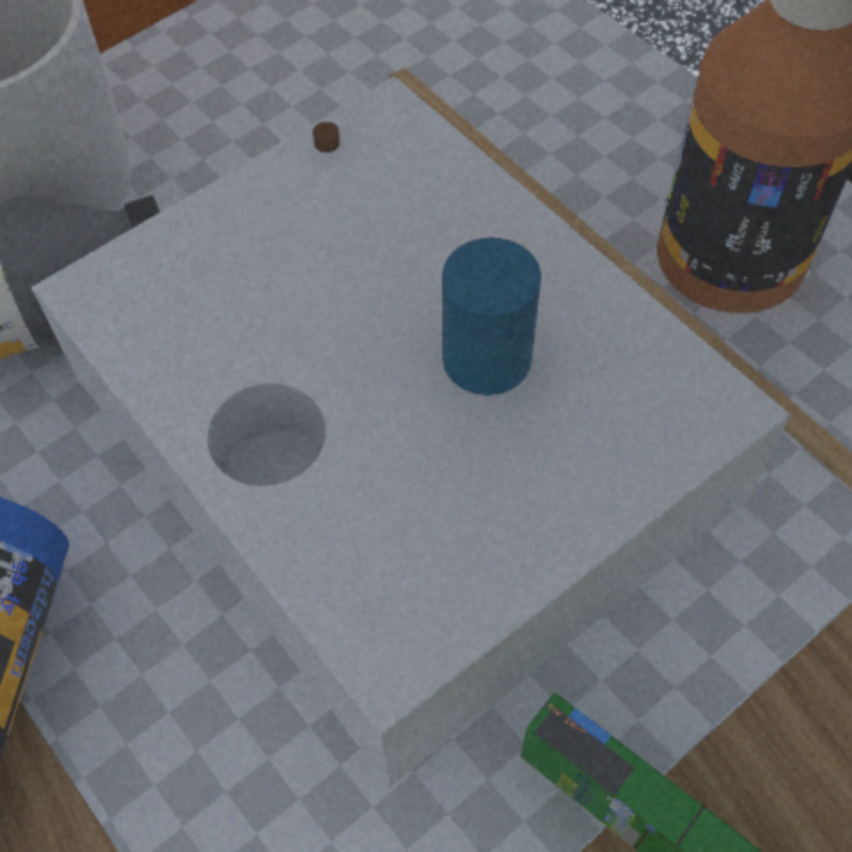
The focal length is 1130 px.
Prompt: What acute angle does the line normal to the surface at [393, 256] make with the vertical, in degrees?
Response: 0

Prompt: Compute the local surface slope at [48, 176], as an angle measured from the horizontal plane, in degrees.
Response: 89

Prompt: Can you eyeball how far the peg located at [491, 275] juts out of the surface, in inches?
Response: 1.8

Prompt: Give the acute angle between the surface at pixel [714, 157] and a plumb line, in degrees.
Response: 0

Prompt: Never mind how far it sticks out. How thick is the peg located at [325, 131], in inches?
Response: 0.4

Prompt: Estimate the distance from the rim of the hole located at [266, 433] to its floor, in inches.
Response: 1.3

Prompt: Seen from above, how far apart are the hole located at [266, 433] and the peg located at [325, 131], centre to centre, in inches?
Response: 5.4

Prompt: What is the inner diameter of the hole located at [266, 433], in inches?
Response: 1.6

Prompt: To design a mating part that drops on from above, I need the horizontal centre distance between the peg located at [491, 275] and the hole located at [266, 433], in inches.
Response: 3.2

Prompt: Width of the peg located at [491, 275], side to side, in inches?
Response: 1.2

